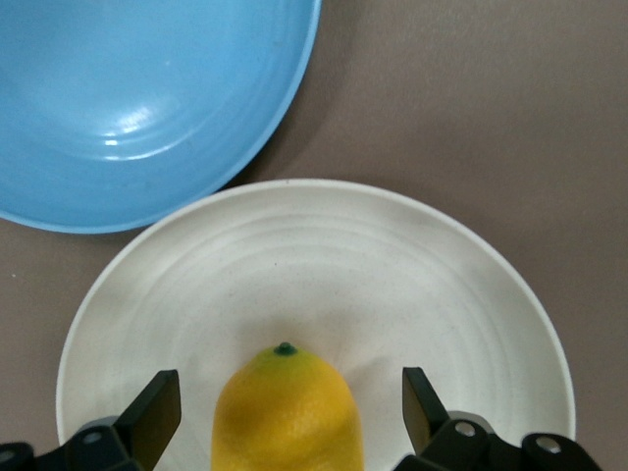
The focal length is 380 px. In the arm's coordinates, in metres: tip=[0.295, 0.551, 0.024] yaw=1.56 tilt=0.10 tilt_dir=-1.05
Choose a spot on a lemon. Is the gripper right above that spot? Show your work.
Lemon: pixel (287, 410)
Where the gripper would land: (291, 375)
Offset right in the image ≈ 0.004 m
Offset up in the image ≈ 0.005 m, after correcting for the viewing angle (in raw pixels, the point is below the landing spot)
Image right, in the arm's axes = (cos(yaw), sin(yaw)) = (cos(1.56), sin(1.56)) = (0.011, 1.000)
Image up, in the arm's axes = (-sin(yaw), cos(yaw)) = (-1.000, 0.011)
Move = offset right × image right + offset up × image up = 0.004 × (0.011, 1.000) + 0.005 × (-1.000, 0.011) = (-0.005, 0.004) m
Goal = tip + move = (0.295, 0.551) + (-0.005, 0.004) = (0.290, 0.555) m
Length of the move = √((-0.005)² + 0.004²) = 0.006 m
Lined up (within 0.02 m)? 0.006 < 0.02, so yes
